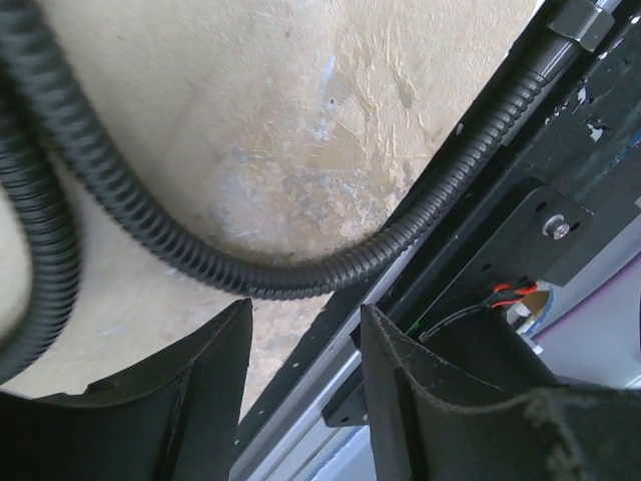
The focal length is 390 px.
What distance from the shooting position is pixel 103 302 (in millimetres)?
147

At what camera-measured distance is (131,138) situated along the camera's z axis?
114 millimetres

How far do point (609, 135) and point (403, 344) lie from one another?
0.165m

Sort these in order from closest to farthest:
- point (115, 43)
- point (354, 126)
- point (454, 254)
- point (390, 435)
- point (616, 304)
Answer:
point (390, 435) → point (115, 43) → point (354, 126) → point (454, 254) → point (616, 304)

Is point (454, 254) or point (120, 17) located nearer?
point (120, 17)

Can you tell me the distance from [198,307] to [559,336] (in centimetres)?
30.5

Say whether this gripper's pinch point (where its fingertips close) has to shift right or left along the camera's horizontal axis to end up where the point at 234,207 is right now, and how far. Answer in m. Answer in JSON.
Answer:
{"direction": "left", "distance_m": 0.025}

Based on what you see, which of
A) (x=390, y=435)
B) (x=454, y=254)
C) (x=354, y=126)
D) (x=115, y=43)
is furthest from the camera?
(x=454, y=254)

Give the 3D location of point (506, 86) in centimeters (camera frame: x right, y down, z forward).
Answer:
(7.3, -6.4, 15.7)

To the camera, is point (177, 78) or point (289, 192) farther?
point (289, 192)

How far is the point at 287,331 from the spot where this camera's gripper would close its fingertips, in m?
0.057

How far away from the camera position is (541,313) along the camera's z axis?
28.5 cm

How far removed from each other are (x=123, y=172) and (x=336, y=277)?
9.3 cm

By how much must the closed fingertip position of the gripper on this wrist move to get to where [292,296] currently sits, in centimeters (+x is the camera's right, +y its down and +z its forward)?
(-0.7, -0.2, 2.1)

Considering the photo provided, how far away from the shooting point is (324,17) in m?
0.112

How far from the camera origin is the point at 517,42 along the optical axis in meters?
0.151

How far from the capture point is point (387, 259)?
6.90 inches

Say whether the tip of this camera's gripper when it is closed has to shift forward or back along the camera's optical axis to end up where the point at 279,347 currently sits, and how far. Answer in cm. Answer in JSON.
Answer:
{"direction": "forward", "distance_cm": 5.8}

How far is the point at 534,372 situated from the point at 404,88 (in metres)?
0.143

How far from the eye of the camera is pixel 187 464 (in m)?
0.075

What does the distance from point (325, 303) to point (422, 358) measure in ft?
0.355

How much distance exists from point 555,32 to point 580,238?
0.440 ft

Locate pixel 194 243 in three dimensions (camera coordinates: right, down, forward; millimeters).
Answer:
(-46, 0, 137)

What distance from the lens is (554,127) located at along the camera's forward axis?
170 mm

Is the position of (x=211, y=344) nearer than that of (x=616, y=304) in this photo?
Yes

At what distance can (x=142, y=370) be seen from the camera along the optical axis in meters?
0.081

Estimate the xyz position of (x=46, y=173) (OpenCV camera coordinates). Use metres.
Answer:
(-0.077, -0.019, 0.106)
